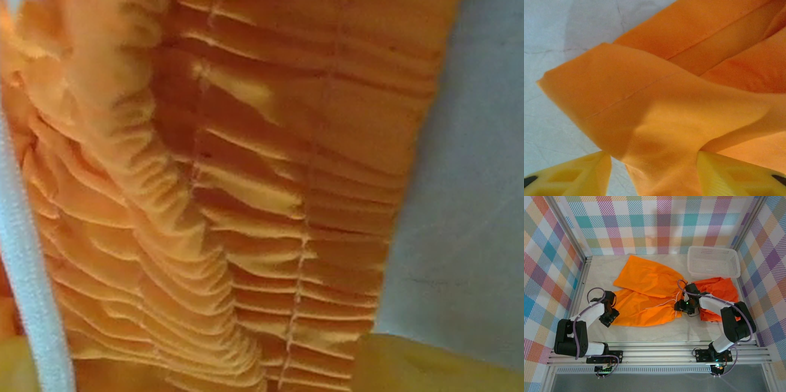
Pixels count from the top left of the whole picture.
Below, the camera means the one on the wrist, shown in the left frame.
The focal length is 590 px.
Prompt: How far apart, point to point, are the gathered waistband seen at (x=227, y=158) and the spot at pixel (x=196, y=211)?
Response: 0.9 centimeters

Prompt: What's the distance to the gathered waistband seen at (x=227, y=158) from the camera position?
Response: 8.5 centimeters

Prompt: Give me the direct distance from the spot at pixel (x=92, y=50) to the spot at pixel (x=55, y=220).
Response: 2.8 centimeters

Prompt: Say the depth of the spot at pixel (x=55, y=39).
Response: 7.5 centimeters

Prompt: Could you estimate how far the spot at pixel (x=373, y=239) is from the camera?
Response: 9.2 centimeters

